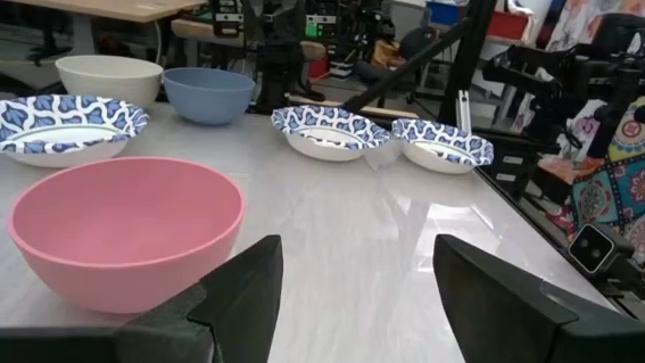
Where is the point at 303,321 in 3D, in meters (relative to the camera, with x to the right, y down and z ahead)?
(-0.015, 0.109, 0.285)

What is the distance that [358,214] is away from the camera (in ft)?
1.466

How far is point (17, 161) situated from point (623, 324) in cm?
51.1

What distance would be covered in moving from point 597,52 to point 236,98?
59.7 cm

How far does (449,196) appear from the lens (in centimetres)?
54.6

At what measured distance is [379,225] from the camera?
1.413 ft

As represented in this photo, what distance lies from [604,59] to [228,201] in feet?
2.080

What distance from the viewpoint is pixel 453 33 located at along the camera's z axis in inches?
29.68

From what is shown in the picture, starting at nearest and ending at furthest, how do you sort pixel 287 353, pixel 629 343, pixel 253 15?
pixel 629 343 → pixel 287 353 → pixel 253 15

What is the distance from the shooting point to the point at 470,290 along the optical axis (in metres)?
0.083

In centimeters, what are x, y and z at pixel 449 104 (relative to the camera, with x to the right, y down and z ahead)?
(28.2, -17.1, 81.5)

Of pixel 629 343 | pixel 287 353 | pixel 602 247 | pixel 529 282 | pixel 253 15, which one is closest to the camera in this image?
pixel 629 343

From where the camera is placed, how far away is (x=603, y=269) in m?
0.374

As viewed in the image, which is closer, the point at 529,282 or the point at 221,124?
the point at 529,282

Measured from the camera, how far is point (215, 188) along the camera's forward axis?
1.055ft

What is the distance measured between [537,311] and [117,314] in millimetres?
282

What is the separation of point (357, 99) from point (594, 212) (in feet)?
6.949

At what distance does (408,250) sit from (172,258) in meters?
0.248

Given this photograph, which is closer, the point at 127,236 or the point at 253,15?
the point at 127,236

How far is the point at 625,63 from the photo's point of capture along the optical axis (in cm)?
56.5

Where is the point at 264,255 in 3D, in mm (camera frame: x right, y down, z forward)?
(-14, 18, 89)

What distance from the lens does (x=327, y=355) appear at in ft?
0.855

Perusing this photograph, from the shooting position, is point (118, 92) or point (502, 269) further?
point (118, 92)
